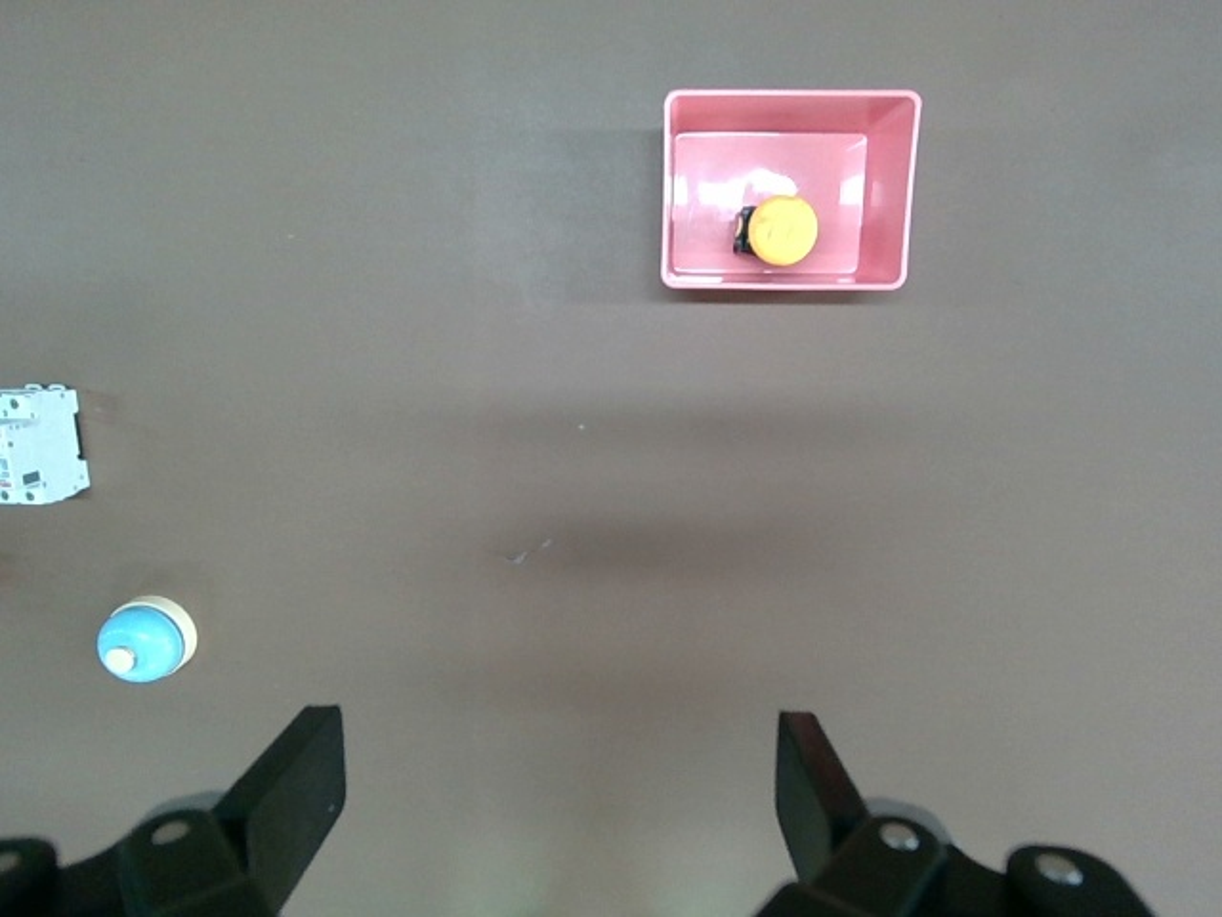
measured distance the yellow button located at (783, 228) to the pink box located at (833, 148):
11.1 centimetres.
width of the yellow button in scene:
3.8 centimetres.
